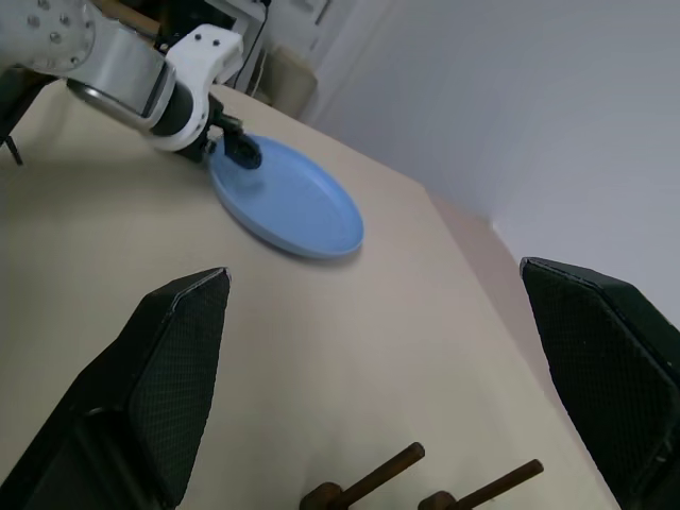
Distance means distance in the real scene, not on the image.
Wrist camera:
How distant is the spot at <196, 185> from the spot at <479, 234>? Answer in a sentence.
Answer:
I get 56.2 cm.
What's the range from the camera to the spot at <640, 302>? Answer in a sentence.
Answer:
That's 7.1 cm.
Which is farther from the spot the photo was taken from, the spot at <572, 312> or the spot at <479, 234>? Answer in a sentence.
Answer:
That would be the spot at <479, 234>.
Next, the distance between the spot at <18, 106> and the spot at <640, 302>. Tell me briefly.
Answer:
33.8 cm or so.
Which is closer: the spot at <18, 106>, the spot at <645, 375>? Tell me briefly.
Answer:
The spot at <645, 375>, I think.
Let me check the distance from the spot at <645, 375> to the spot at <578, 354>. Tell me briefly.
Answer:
About 1.6 cm, straight-line.
